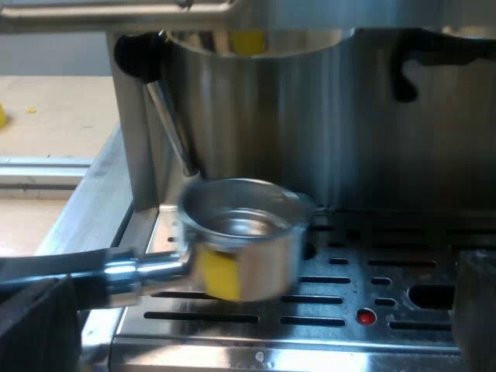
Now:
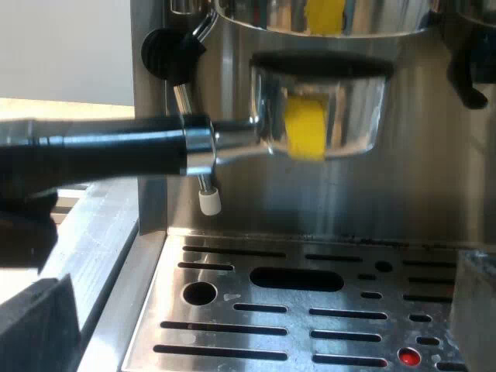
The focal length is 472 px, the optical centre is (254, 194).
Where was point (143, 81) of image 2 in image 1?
[123, 77]
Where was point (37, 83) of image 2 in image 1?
[43, 60]
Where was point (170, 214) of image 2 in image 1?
[161, 193]
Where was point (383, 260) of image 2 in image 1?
[352, 228]
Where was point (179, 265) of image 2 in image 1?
[168, 240]
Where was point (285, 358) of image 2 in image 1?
[257, 320]
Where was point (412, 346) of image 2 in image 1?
[370, 306]
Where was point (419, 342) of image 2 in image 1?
[377, 303]
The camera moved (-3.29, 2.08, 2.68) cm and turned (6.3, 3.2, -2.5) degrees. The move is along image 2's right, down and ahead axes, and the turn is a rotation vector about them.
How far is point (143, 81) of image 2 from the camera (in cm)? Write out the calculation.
Match in image 1: (123, 77)
Lens distortion: small
With the camera's turn undone = (123, 77) rotated by (-6.3, -3.2, 2.5) degrees = (101, 123)
Disparity in x = 101 − 143 = -42 px
Pixels from centre = 101 − 254 = -153 px
Depth = (focal length × move right − pixels from centre × move ahead) / disparity = (472 × (-3.29) − (-153) × 2.68) / (-42) = (-1552.88 − (-410.04)) / (-42) = -1142.84 / (-42) = 27.2 cm
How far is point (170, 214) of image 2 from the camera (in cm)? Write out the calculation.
Match in image 1: (161, 193)
Lens distortion: small
With the camera's turn undone = (161, 193) rotated by (-6.3, -3.2, 2.5) degrees = (132, 241)
Disparity in x = 132 − 170 = -38 px
Pixels from centre = 132 − 254 = -122 px
Depth = (focal length × move right − pixels from centre × move ahead) / disparity = (472 × (-3.29) − (-122) × 2.68) / (-38) = (-1552.88 − (-326.96)) / (-38) = -1225.92 / (-38) = 32.3 cm
